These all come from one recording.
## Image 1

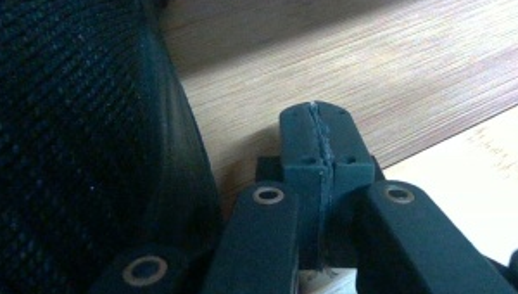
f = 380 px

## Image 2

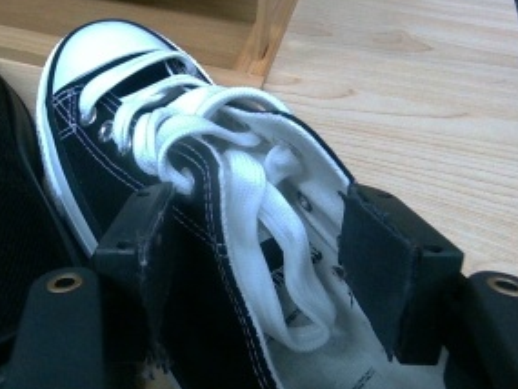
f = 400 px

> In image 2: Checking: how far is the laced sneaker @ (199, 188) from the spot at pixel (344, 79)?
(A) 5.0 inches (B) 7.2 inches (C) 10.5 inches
B
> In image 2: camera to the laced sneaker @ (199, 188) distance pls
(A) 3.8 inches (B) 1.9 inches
A
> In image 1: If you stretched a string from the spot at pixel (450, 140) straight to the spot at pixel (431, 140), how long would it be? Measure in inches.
0.2 inches
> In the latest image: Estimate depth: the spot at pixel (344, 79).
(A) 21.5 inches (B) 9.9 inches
B
